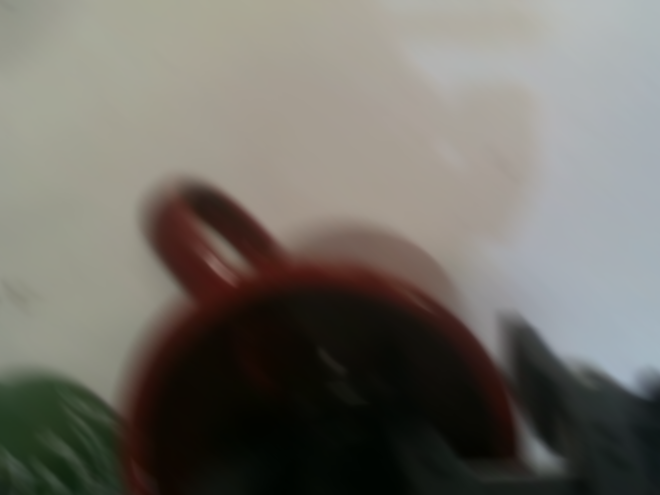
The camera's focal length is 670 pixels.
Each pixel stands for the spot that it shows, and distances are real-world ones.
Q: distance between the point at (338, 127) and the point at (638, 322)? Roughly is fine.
approximately 5 inches
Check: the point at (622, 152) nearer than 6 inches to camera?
no
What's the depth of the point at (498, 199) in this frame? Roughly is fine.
approximately 9 inches
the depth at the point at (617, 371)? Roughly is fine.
approximately 10 inches
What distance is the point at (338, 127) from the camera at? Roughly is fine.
approximately 9 inches
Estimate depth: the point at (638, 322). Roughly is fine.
approximately 10 inches
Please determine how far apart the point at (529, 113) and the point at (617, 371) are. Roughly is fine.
approximately 4 inches
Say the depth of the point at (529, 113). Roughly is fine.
approximately 9 inches
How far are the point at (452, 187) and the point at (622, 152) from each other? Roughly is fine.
approximately 2 inches
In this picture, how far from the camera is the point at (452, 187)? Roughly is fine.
approximately 9 inches
